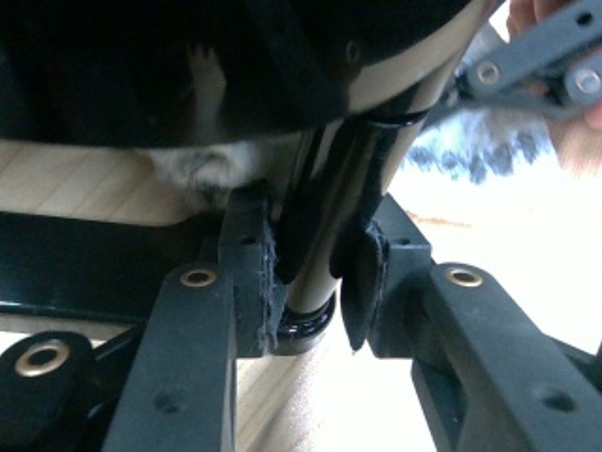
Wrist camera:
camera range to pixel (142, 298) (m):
0.10
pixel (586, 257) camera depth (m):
0.15
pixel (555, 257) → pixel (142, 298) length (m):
0.14
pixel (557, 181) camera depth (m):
0.17
